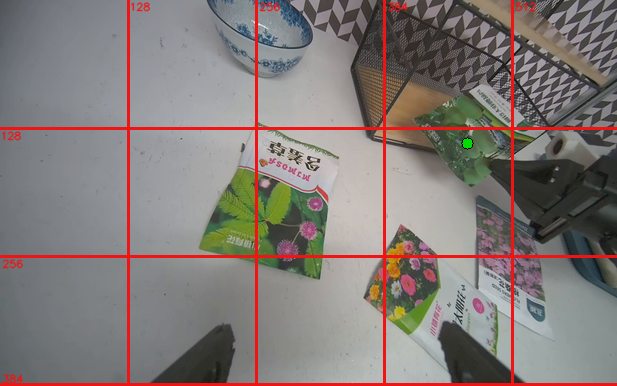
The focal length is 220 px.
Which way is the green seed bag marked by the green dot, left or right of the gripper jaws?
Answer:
right
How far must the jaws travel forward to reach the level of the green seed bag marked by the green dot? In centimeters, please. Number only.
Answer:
23.2
